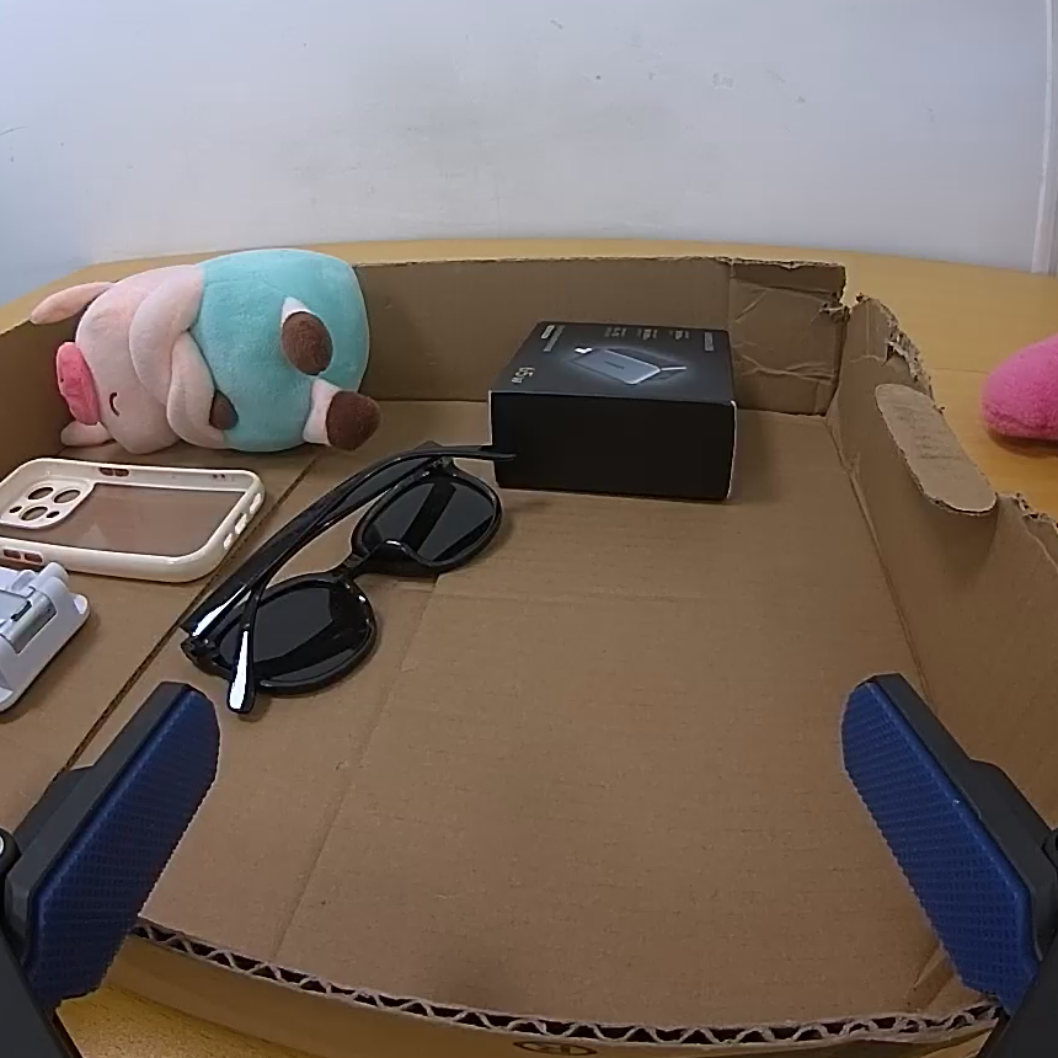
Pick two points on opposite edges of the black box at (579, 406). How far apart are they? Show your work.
Physical size ≈ 9.6 cm
Edge pixels: (489, 402), (735, 415)
Size in pixels = sqrt((735 - 489)^2 + (415 - 402)^2) = 246 px
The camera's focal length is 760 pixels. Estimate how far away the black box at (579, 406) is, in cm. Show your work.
Depth = focal length * physical size / size in pixels = 760 * 9.6 / 246 = 29.7 cm
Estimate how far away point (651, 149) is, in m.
0.78
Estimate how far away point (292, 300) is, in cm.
30.6
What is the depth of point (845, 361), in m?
0.35
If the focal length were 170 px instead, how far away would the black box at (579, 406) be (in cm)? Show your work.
Depth = focal length * physical size / size in pixels = 170 * 9.6 / 246 = 6.6 cm
